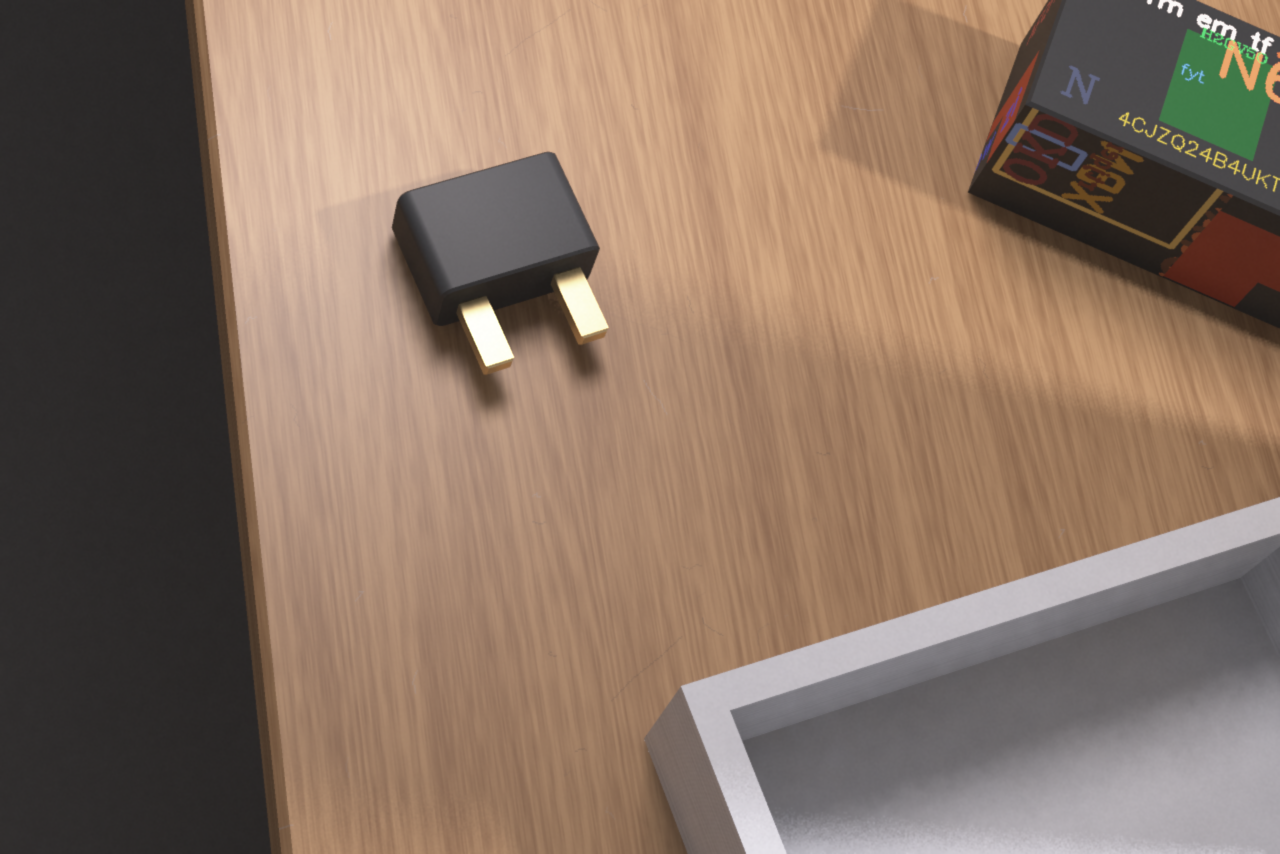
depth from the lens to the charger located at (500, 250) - 0.469 metres
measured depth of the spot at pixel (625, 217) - 0.498 metres
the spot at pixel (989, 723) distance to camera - 0.462 metres
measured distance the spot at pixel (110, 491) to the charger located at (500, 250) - 0.733 metres
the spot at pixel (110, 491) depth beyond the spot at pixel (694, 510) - 0.684 metres
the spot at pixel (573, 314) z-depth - 0.474 metres
